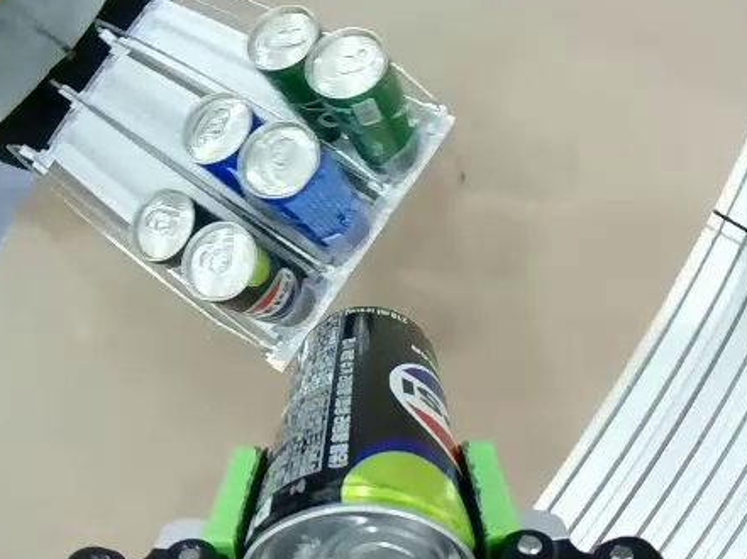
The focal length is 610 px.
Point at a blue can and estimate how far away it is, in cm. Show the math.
Position in the image: (288, 173)
Edge pixels: (285, 217), (329, 155)
Size in pixels = sqrt((329 - 285)**2 + (217 - 155)**2) = 76 px
Actual size ~ 4.8 cm
Depth = focal length * actual size / size in pixels = 610 * 4.8 / 76 = 38.5 cm
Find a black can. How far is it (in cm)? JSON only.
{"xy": [359, 525], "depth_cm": 10.4}
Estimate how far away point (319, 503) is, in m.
0.10
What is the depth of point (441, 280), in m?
0.47
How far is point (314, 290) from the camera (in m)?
0.47
